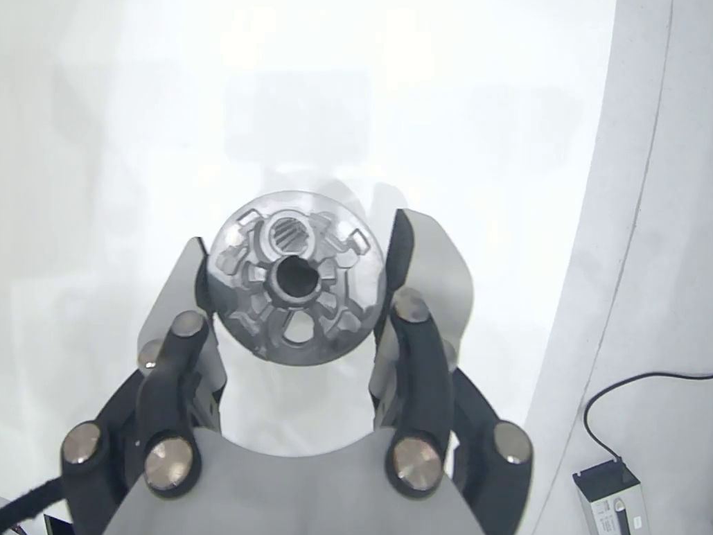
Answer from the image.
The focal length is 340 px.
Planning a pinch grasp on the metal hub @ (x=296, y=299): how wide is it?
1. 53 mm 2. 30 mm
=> 1
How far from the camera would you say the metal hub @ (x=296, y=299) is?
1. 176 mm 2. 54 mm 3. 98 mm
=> 3
